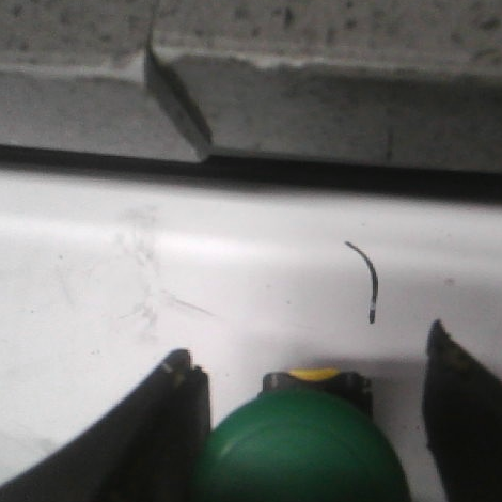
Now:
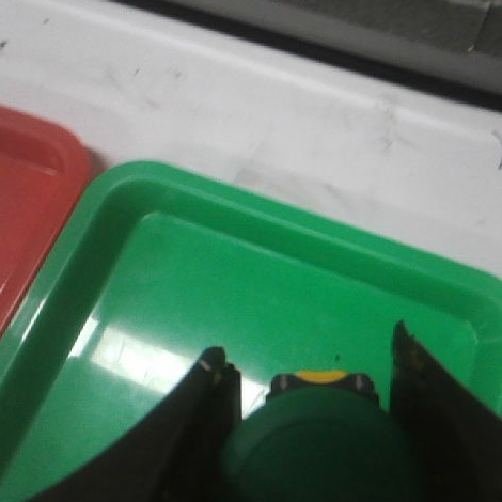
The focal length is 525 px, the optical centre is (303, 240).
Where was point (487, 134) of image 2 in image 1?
[333, 249]
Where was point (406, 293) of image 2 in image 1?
out of view
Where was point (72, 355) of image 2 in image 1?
out of view
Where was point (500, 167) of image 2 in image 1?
[370, 314]
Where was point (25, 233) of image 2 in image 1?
out of view
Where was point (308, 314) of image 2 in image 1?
out of view
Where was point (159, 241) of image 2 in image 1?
out of view
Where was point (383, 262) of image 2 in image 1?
out of view
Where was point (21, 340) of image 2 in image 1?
out of view
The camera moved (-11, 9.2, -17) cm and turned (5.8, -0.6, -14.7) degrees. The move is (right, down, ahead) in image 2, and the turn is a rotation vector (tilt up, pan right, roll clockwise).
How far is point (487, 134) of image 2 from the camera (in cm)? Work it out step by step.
Same point in image 1: (333, 249)
Lens distortion: small
Corrected for the turn = (333, 249) rotated by (-5.8, 0.6, 14.7) degrees = (329, 310)
Parallax in y = 310 - 134 = 176 px
Pixels from centre = 310 - 240 = 70 px
Depth = (focal length * move down - pixels from centre * move ahead) / parallax = (525 * 9.2 - 70 * (-17)) / 176 = (4830 - (-1190)) / 176 = 6020 / 176 = 34.2 cm
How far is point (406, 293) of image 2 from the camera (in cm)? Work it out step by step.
Same point in image 1: out of view, so can't triangulate
Estimated depth ~ 30.2 cm
